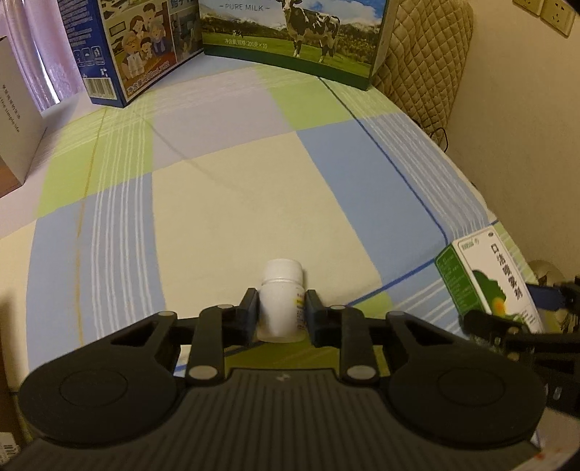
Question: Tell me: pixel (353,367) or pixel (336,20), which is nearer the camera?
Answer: pixel (353,367)

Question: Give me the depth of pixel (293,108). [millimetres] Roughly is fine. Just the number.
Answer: 275

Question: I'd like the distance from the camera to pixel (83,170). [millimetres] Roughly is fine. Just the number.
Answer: 223

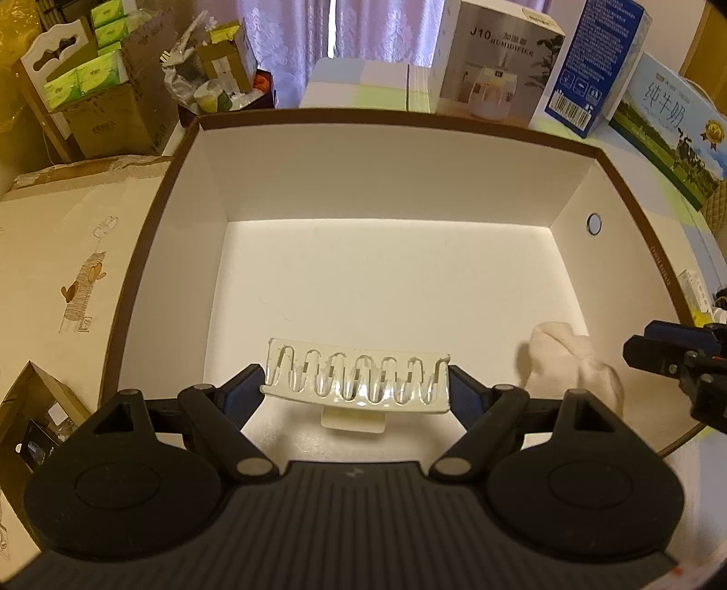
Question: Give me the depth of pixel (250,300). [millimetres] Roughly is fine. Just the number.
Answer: 254

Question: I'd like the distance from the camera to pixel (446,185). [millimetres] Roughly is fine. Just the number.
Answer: 267

